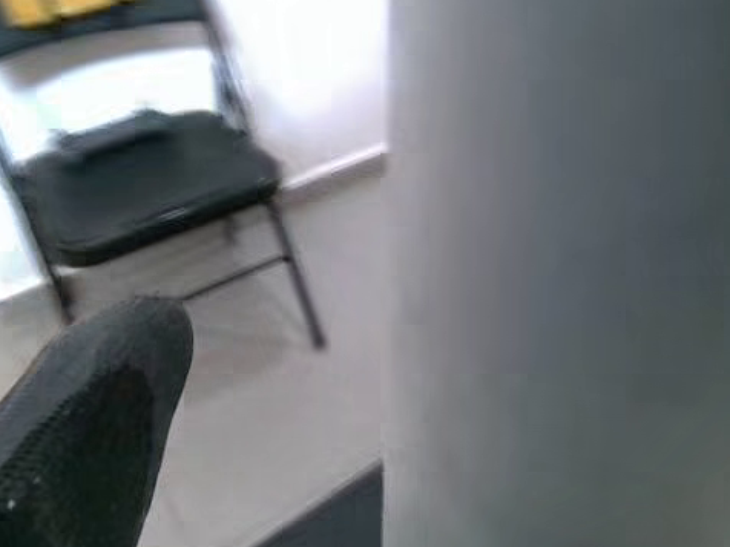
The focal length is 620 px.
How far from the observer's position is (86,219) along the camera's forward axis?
0.836 meters

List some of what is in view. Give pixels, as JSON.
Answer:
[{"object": "black folding chair", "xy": [132, 160]}]

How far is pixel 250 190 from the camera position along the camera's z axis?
887 millimetres

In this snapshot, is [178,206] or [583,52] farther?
[178,206]

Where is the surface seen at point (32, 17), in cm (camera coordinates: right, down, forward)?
(-53.2, -41.0, 95.2)

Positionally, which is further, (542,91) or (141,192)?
(141,192)

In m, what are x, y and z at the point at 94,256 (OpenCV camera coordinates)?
(-0.357, -0.022, 0.805)

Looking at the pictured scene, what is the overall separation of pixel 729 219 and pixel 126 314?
75mm

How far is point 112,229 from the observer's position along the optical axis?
0.815 meters

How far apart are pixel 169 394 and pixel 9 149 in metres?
1.135

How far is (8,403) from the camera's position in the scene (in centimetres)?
7.0

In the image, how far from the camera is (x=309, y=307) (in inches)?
45.01

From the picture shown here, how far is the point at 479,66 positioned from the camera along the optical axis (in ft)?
0.160

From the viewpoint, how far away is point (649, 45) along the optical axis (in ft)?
0.139

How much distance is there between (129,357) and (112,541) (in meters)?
0.021

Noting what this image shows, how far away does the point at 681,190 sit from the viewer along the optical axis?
4.4 centimetres

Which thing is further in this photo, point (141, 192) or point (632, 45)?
point (141, 192)
